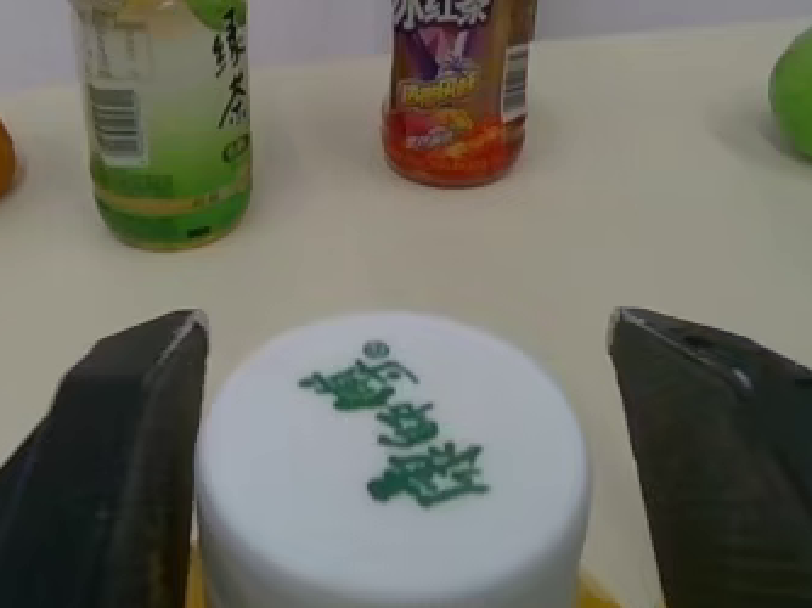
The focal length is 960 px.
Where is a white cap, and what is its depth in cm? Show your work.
Location: (395, 465)
Opposite edges: (200, 526), (584, 526)
Size in pixels = 584 - 200 = 384 px
True size: about 2.7 cm
Distance = focal length * true size / size in pixels = 960 * 2.7 / 384 = 6.8 cm
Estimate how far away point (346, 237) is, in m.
0.371
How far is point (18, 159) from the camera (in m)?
0.425
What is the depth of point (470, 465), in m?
0.069
